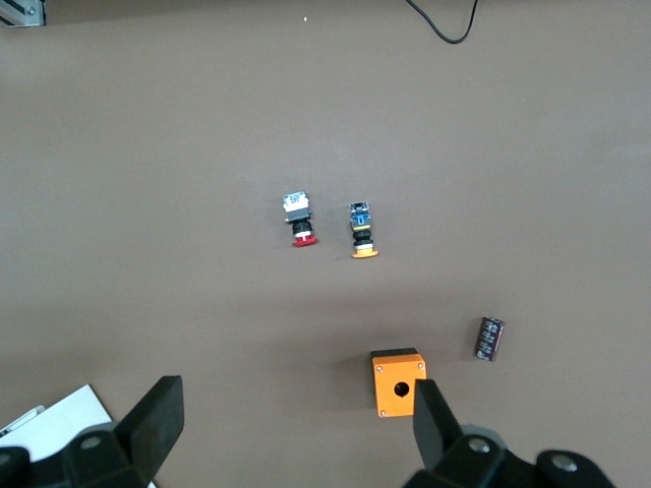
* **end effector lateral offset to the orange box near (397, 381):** Right 11 cm
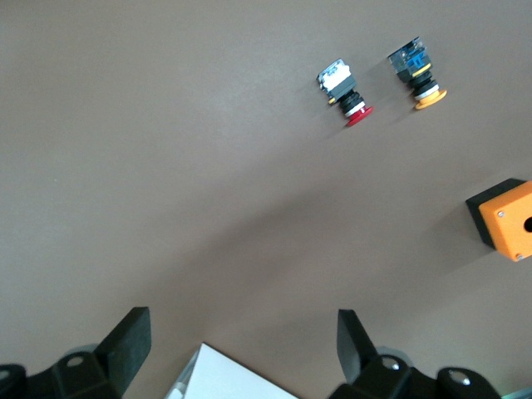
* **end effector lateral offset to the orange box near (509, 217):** Right 32 cm
